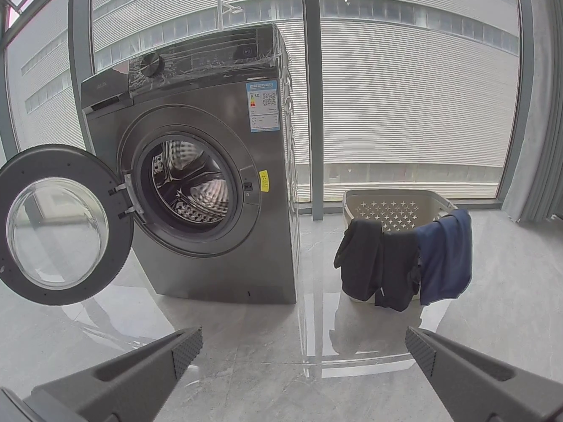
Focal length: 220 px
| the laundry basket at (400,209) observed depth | 823 mm |
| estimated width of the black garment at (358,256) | 139 mm |
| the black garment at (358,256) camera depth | 590 mm |
